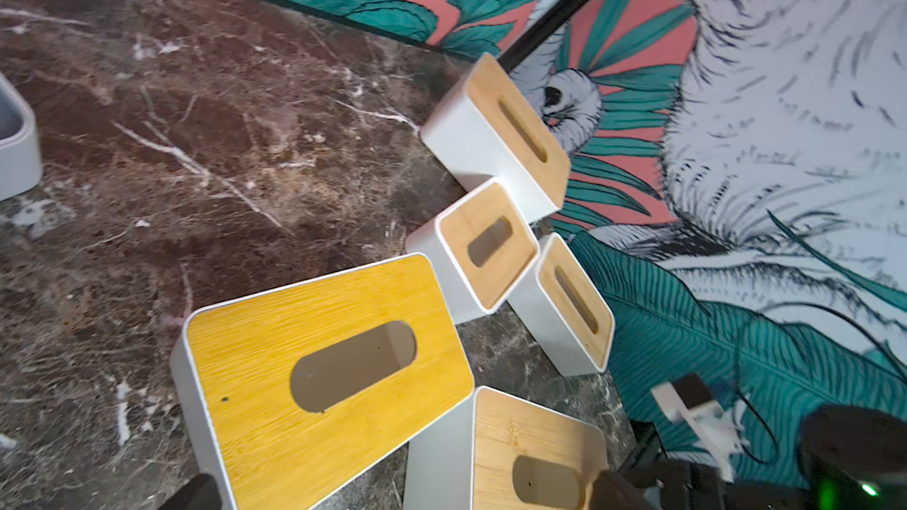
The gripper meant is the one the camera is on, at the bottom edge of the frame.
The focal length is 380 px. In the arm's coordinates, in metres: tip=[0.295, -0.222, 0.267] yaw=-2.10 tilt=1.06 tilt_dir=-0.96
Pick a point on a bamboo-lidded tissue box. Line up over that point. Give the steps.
Bamboo-lidded tissue box: pixel (318, 367)
Spot straight below the gripper: (235, 482)
Error right in the picture ≈ 0.041 m
Error up in the picture ≈ 0.063 m
Picture right, in the arm's axes = (cos(yaw), sin(yaw)) = (cos(-2.10), sin(-2.10)) = (-0.505, -0.863)
Picture up, in the arm's axes = (-sin(yaw), cos(yaw)) = (0.863, -0.505)
Move = error right × picture right + error up × picture up = 0.041 × (-0.505, -0.863) + 0.063 × (0.863, -0.505) = (0.034, -0.067) m
Target = tip + move = (0.295, -0.222) + (0.034, -0.067) = (0.329, -0.289) m
Distance to move = √(0.034² + (-0.067)²) = 0.075 m
Lined up before moving (within 0.02 m)? 0.075 ≥ 0.02, so no
